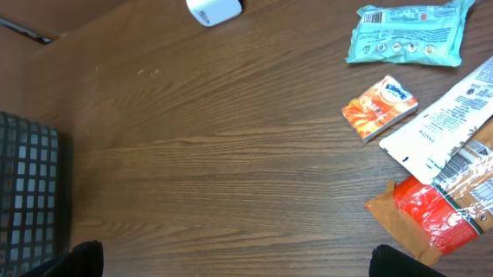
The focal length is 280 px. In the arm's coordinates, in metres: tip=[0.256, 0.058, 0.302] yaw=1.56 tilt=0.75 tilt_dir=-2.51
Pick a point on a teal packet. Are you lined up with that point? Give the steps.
Teal packet: pixel (411, 34)
Where the gripper would land if it went straight down: (356, 214)
Offset right in the picture ~ 0.078 m
Offset up in the picture ~ 0.218 m
Picture right, in the arm's axes = (cos(yaw), sin(yaw)) = (cos(1.56), sin(1.56)) = (0.011, 1.000)
Picture up, in the arm's axes = (-sin(yaw), cos(yaw)) = (-1.000, 0.011)
Move = offset right * picture right + offset up * picture up = 0.078 * (0.011, 1.000) + 0.218 * (-1.000, 0.011) = (-0.217, 0.080) m
Target = tip + move = (0.256, 0.058) + (-0.217, 0.080) = (0.039, 0.138) m
Distance to move = sqrt((-0.217)**2 + 0.080**2) = 0.231 m
Lined up (within 0.02 m)? 0.231 >= 0.02, so no
